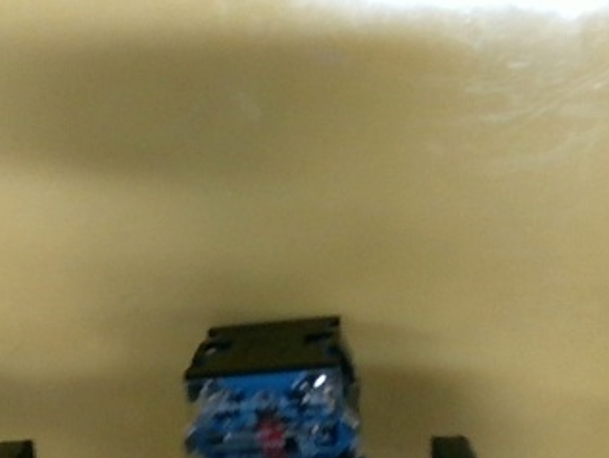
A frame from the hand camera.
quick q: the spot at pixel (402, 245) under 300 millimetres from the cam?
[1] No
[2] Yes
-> 2
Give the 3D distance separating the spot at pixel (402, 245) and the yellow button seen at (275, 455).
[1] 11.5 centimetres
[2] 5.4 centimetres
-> 2
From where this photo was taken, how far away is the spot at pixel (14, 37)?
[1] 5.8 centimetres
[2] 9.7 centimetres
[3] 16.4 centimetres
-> 3
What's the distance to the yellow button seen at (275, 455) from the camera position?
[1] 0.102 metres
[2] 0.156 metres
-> 2
